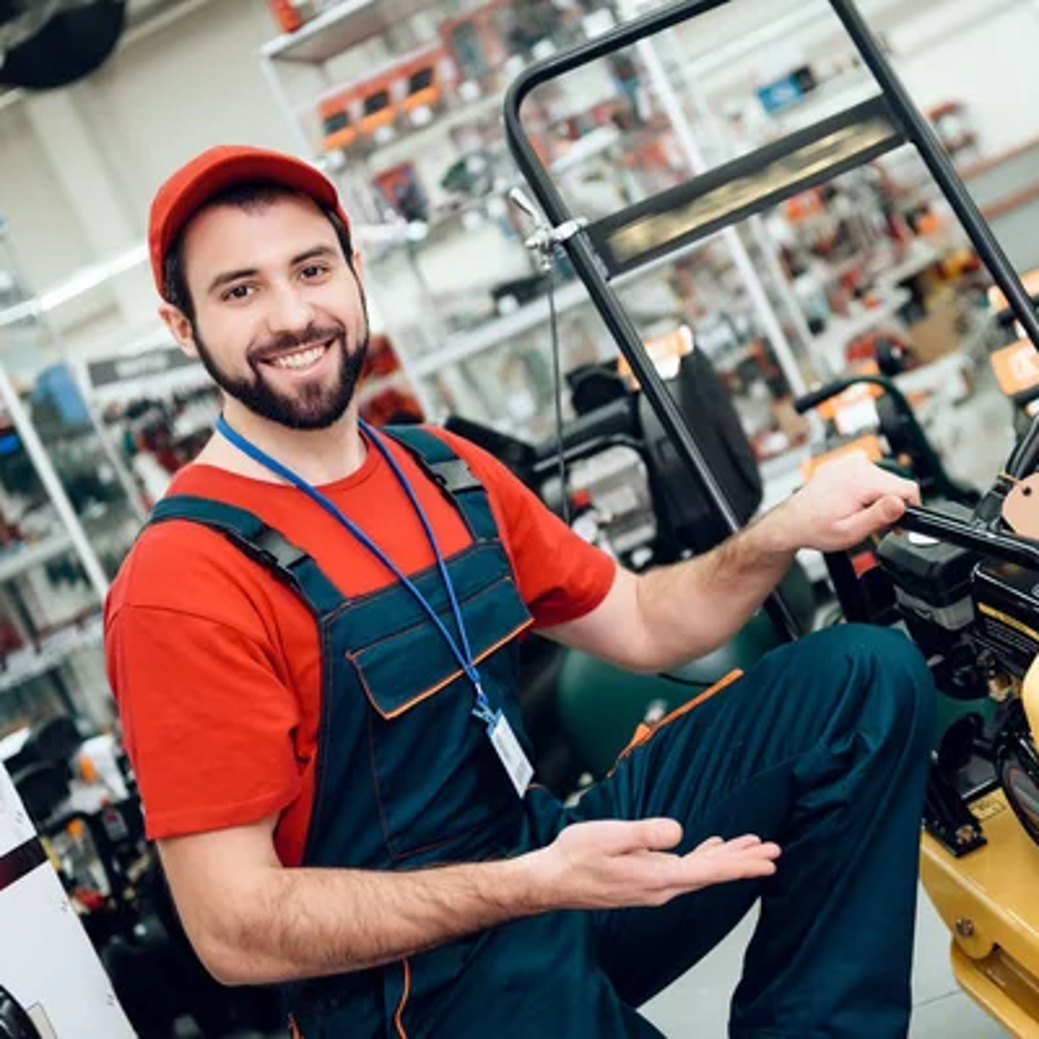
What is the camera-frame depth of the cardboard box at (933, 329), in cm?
634.8
